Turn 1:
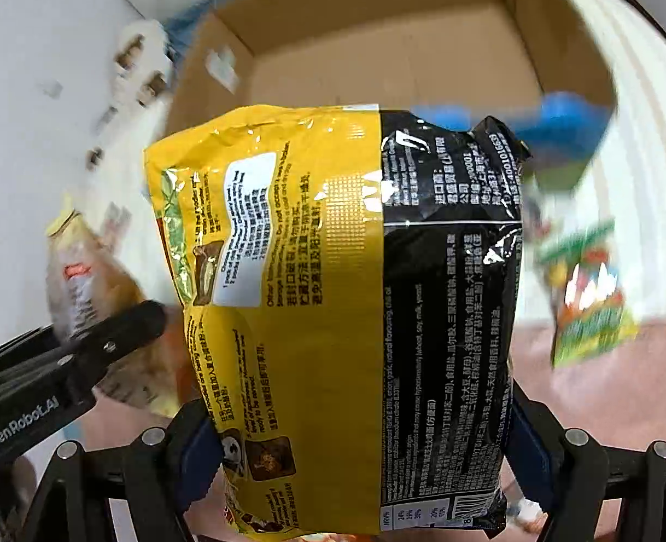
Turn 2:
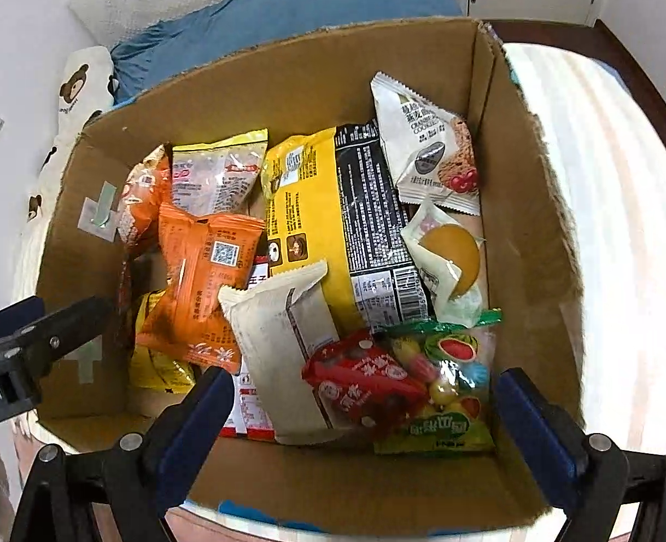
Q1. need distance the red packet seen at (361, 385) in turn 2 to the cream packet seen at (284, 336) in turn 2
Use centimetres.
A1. About 4.8 centimetres.

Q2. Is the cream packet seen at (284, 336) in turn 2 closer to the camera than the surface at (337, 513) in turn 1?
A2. No.

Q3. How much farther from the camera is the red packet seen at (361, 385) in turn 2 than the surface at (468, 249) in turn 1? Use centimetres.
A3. 8.9 centimetres.

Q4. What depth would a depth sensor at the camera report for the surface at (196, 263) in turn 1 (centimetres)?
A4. About 8.3 centimetres.

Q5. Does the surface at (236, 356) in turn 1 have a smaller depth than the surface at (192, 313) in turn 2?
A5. Yes.

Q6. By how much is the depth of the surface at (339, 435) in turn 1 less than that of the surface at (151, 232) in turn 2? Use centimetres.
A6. 15.9 centimetres.

